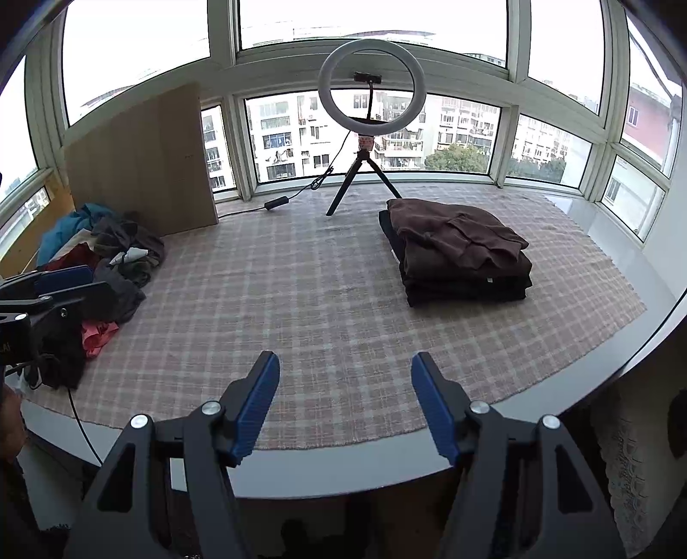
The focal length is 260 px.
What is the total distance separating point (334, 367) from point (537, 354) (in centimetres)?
34.6

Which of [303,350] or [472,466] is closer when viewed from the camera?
[472,466]

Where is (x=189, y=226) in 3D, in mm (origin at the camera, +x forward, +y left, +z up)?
(633, 433, 175)

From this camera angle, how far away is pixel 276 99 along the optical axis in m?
0.583

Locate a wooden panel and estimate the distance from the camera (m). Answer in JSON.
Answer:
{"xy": [146, 164], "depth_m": 0.504}

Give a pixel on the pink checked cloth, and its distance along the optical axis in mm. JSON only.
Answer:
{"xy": [322, 280], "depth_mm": 487}

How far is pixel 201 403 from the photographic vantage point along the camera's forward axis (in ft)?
1.039

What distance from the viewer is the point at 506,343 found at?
1.245ft

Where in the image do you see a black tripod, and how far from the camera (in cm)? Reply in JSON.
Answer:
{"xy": [364, 155], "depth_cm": 59.3}

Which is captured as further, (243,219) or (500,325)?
(243,219)

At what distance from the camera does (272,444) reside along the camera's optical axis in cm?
28.5

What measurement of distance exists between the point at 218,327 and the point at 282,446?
22.9 centimetres

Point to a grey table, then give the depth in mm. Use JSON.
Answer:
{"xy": [343, 469], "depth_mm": 265}

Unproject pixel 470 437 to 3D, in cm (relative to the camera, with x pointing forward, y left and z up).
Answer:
(6.3, -3.7, -4.4)

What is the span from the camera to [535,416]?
0.286m

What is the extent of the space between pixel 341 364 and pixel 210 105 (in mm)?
725

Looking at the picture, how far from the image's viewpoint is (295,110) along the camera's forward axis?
61.9cm

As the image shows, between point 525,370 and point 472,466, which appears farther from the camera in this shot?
point 525,370

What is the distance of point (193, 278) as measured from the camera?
19.55 inches

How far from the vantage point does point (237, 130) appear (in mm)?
587

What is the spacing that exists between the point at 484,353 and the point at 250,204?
27.21 inches
